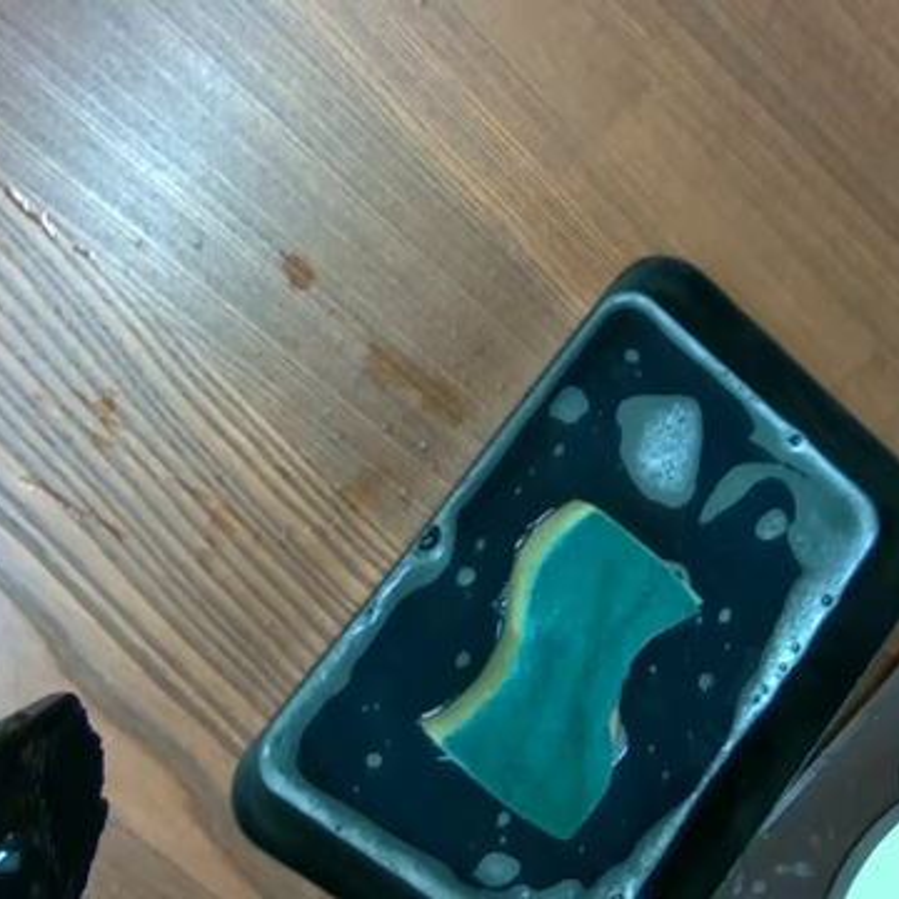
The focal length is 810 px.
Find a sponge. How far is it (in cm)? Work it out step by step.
Location: (563, 663)
Opposite edges: (491, 793), (637, 540)
Span in the image = sqrt((637 - 491)^2 + (793 - 540)^2) = 292 px
Physical span ≈ 12.0 cm
Depth = focal length * physical span / span in the image = 810 * 12.0 / 292 = 33.3 cm
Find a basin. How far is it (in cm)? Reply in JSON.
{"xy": [877, 510], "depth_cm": 37.5}
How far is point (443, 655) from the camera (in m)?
0.33
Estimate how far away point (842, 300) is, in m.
0.38
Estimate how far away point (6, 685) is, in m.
0.30
